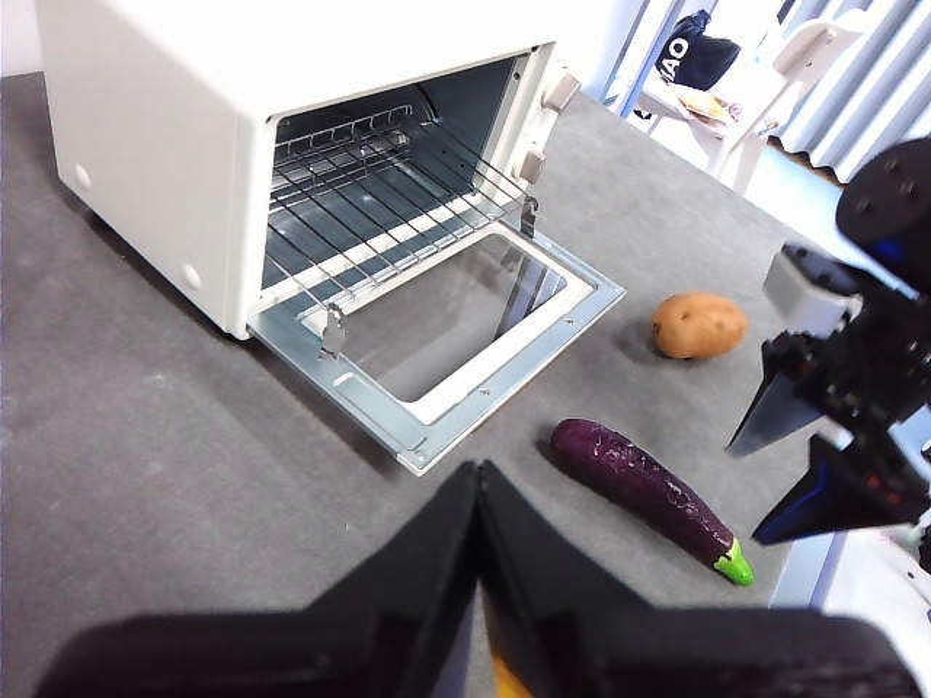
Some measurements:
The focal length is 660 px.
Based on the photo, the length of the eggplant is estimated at 16 centimeters.
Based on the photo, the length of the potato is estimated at 9 centimeters.
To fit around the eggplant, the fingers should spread 4 centimeters.
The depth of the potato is 59 centimeters.
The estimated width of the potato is 6 centimeters.
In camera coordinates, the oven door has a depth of 55 centimeters.
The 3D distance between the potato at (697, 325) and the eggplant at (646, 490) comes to 19 centimeters.
